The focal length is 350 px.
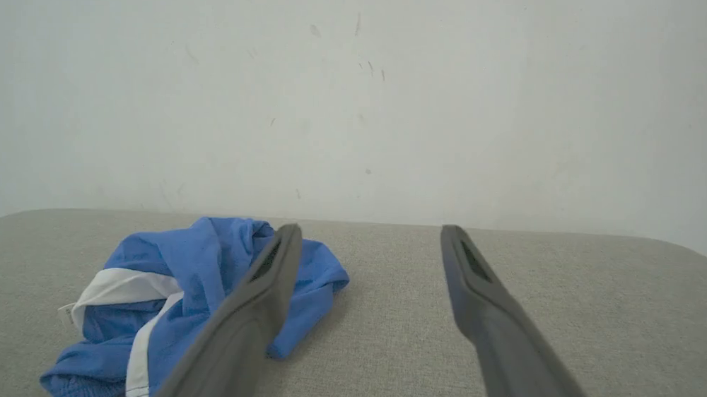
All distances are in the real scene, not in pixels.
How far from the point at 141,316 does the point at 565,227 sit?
1.898ft

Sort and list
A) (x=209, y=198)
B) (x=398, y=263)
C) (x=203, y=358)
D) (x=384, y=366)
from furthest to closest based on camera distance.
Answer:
1. (x=209, y=198)
2. (x=398, y=263)
3. (x=384, y=366)
4. (x=203, y=358)

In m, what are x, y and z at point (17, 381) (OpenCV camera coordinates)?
(-0.249, 0.135, 0.248)

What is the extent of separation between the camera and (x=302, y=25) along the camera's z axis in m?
0.51

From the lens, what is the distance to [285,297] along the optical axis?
0.09 m

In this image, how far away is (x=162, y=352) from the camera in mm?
218

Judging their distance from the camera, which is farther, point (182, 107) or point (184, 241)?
point (182, 107)

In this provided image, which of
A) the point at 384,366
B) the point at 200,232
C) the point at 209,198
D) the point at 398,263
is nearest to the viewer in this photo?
the point at 384,366

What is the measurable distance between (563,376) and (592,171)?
1.811 ft

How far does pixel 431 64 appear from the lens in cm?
49.0

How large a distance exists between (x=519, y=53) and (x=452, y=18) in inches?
4.04

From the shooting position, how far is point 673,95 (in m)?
0.44

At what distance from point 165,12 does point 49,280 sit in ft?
1.33

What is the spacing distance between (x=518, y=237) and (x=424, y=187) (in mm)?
177

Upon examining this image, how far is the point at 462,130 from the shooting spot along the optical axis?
1.691 ft

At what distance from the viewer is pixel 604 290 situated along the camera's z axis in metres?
0.32

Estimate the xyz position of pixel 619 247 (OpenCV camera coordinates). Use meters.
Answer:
(0.333, 0.061, 0.401)

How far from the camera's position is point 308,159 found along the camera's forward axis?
1.926ft

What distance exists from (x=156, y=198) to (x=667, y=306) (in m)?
0.79

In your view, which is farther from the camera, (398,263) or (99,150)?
(99,150)

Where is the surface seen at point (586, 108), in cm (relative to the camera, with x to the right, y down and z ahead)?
(32.9, -12.8, 46.7)

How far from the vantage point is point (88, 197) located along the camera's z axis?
0.72 meters

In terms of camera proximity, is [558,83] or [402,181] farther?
[402,181]
